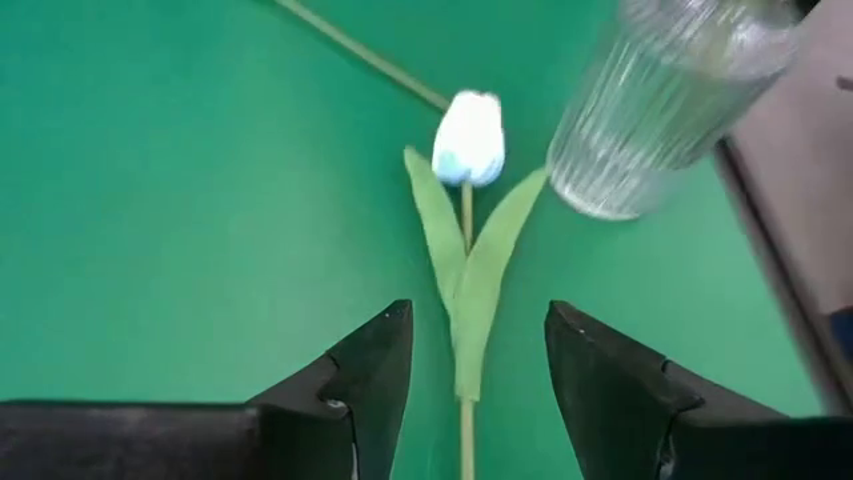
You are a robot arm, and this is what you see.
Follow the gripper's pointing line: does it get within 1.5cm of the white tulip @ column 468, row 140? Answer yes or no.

No.

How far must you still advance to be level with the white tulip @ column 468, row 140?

0.106m.

